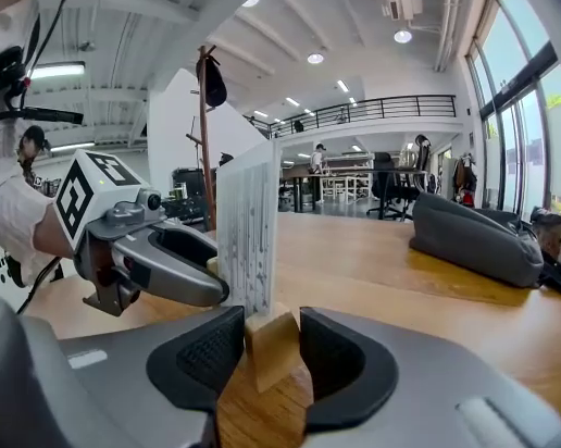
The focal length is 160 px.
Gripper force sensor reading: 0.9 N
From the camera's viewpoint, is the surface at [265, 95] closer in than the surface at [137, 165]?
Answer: No.
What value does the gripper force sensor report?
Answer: 0.9 N.
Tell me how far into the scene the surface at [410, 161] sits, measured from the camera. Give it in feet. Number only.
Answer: 4.0
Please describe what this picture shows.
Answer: A gripper holds a small wooden block against an upright white panel on a wooden table, with a second gripper bearing a black-and-white marker cube at the left and a bright, open workspace with a mezzanine behind.
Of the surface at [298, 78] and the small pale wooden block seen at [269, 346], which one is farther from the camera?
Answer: surface at [298, 78]
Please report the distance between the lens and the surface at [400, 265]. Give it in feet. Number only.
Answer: 0.9
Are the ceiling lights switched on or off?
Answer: Switched on.
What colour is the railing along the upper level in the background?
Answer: Black.
